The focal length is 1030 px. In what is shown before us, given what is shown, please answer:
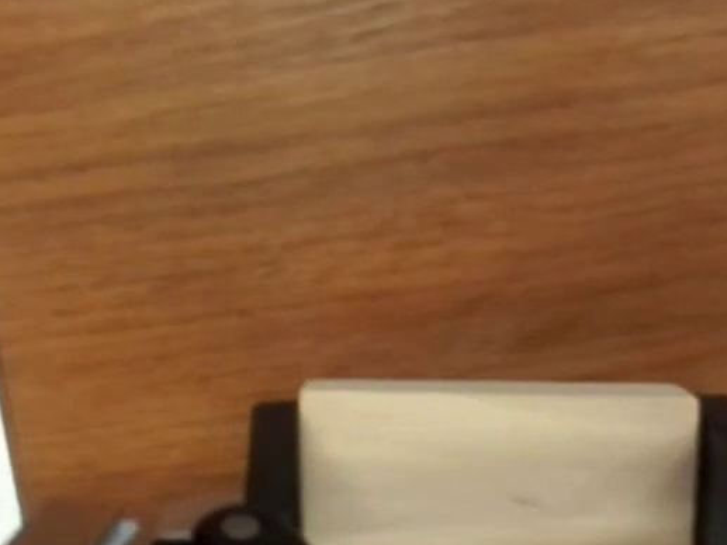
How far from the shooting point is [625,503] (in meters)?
0.159

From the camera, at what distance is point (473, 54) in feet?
0.576

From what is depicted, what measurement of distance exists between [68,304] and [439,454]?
0.072m

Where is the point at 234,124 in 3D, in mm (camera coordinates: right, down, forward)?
(-22, -25, 178)

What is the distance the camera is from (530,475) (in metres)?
0.159

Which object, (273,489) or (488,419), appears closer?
(273,489)

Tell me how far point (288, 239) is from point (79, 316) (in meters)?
0.040

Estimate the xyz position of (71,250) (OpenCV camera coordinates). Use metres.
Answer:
(-0.052, -0.004, 0.181)

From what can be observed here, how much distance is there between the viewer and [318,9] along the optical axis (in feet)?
0.579

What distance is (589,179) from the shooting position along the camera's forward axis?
17.6 centimetres

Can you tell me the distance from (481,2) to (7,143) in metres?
0.085

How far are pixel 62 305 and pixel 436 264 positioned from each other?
2.62 inches

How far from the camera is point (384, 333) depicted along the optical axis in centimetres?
17.9

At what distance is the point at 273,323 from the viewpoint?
180mm

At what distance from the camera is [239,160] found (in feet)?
0.587

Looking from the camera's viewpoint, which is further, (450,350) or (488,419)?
(450,350)

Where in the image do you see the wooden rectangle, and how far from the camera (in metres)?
(501, 490), 0.160 metres

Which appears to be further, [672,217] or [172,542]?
[672,217]
